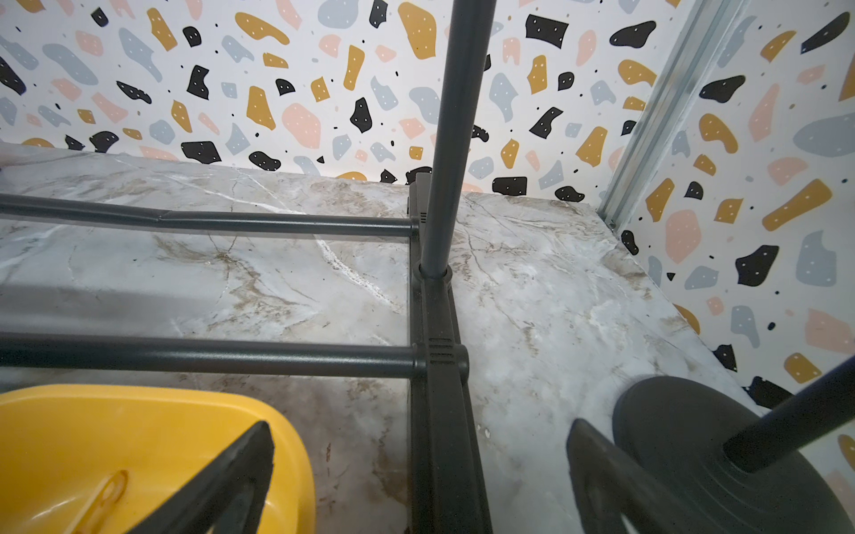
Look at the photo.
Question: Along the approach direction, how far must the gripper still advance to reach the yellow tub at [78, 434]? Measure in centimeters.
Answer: 2.4 cm

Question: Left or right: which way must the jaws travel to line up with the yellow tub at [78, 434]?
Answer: left

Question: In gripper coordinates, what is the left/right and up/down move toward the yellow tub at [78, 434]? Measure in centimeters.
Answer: 15.4 cm to the left, 3.5 cm down

